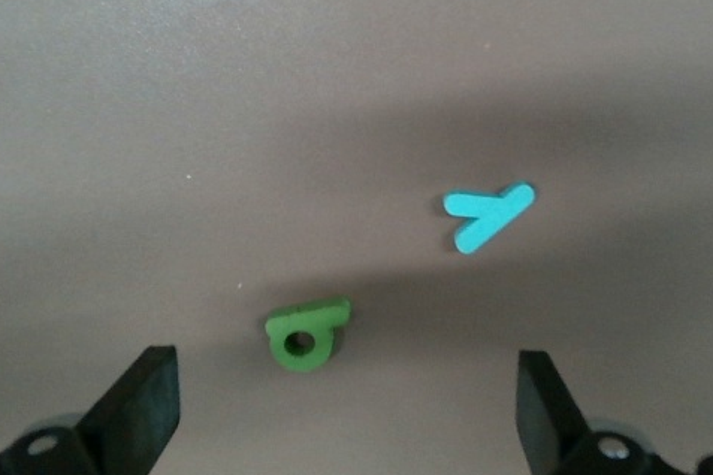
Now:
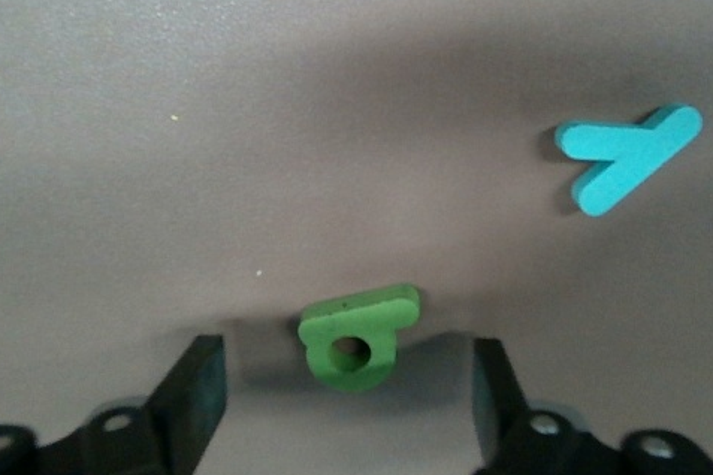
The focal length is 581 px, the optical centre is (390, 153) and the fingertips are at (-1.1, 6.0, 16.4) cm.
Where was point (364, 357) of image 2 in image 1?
[310, 346]
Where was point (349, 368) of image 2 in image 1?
[299, 353]
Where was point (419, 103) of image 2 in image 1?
[355, 171]
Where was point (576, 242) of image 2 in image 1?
[455, 271]
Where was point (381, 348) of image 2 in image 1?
[322, 340]
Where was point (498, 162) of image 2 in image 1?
[405, 214]
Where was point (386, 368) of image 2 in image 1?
[325, 353]
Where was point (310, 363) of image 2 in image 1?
[272, 350]
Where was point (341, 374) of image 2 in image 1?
[293, 358]
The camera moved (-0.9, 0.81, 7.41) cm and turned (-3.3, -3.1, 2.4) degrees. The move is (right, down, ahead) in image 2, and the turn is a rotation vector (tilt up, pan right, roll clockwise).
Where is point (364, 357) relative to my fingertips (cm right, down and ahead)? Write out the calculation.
In image 1: (310, 346)
Lens distortion: small
With the camera's turn undone = (310, 346) rotated by (3.3, 3.1, -2.4) degrees = (350, 311)
Disparity in y = 311 - 357 = -46 px
Pixels from centre = 311 - 153 = 158 px
Depth = (focal length * move down - pixels from centre * move ahead) / disparity = (581 * 0.81 - 158 * 7.41) / (-46) = (470.61 - 1170.78) / (-46) = -700.17 / (-46) = 15.2 cm
Right of the camera = (x - centre x) * depth / focal length = (364 - 390) * 15.2 / 581 = -0.7 cm
Down from the camera = (y - centre y) * depth / focal length = (357 - 153) * 15.2 / 581 = 5.3 cm
Offset = (right, down, depth) - fingertips = (-0.7, 5.3, 15.2) - (-1.1, 6.0, 16.4) = (0.4, -0.7, -1.2) cm
Is that point where the fingertips would close? yes
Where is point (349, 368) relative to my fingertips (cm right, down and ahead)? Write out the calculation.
In image 1: (299, 353)
Lens distortion: small
With the camera's turn undone = (299, 353) rotated by (3.3, 3.1, -2.4) degrees = (340, 318)
Disparity in y = 318 - 368 = -50 px
Pixels from centre = 318 - 153 = 165 px
Depth = (focal length * move down - pixels from centre * move ahead) / disparity = (581 * 0.81 - 165 * 7.41) / (-50) = (470.61 - 1222.65) / (-50) = -752.04 / (-50) = 15.0 cm
Right of the camera = (x - centre x) * depth / focal length = (349 - 390) * 15.0 / 581 = -1.1 cm
Down from the camera = (y - centre y) * depth / focal length = (368 - 153) * 15.0 / 581 = 5.6 cm
Offset = (right, down, depth) - fingertips = (-1.1, 5.6, 15.0) - (-1.1, 6.0, 16.4) = (0.0, -0.4, -1.4) cm
Is that point where the fingertips would close? yes
